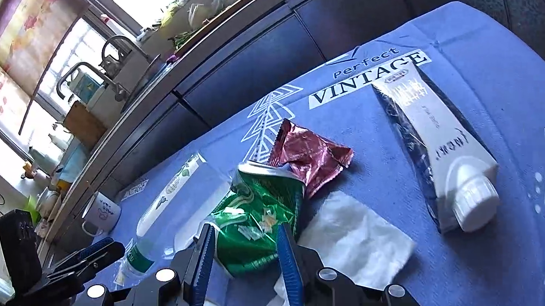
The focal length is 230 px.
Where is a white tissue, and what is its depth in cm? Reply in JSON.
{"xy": [354, 242], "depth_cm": 14.8}
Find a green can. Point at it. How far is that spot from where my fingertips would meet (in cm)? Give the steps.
Where the fingertips would meet: at (245, 238), depth ≈ 12.9 cm
Green can: at (263, 197), depth ≈ 18.3 cm
Forward = object depth - fingertip depth = 18.3 - 12.9 = 5.4 cm
Right of the fingertips ≈ 1.5 cm
Down from the fingertips ≈ -1.8 cm
Total distance = √(forward² + right² + down²) = √(5.4² + 1.5² + (-1.8)²) = 5.9 cm
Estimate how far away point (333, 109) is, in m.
0.252
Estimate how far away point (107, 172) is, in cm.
71.1
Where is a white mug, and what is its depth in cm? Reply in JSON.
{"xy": [101, 211], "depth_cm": 52.9}
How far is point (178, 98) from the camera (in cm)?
60.1
